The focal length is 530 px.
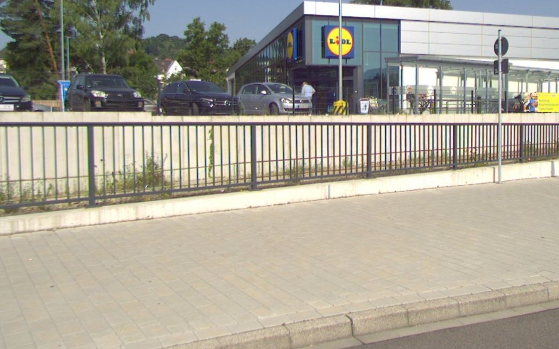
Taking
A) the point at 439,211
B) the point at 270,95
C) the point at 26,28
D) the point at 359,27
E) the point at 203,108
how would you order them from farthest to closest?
the point at 26,28, the point at 359,27, the point at 270,95, the point at 203,108, the point at 439,211

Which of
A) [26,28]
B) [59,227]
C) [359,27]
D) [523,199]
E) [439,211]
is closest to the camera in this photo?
[59,227]

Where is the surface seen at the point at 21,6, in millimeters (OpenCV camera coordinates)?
(-31909, -20192, 67298)

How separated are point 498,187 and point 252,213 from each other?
5.59m

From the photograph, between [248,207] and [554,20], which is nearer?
[248,207]

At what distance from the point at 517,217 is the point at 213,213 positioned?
14.6ft

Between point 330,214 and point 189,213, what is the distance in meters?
2.04

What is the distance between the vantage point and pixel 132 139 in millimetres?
16286

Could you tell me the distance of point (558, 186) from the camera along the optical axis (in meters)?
10.6

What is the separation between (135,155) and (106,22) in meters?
62.0

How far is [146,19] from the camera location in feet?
258

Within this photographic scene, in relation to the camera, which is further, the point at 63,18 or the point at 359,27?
the point at 63,18

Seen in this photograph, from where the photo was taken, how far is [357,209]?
808 cm

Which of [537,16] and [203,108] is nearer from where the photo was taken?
[203,108]

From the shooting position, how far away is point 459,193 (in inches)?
379

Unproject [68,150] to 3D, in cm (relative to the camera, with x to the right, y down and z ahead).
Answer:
(-587, -68, 1534)

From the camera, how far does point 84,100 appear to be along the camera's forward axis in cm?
1746

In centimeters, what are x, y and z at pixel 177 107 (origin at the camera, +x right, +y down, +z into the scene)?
(-322, -206, 1700)

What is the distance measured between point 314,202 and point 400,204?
1406 mm

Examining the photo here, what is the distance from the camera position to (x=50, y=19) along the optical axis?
74128 mm

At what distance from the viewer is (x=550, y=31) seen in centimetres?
3607

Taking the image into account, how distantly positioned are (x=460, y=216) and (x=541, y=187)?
4.02 m

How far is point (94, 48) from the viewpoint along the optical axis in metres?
75.1
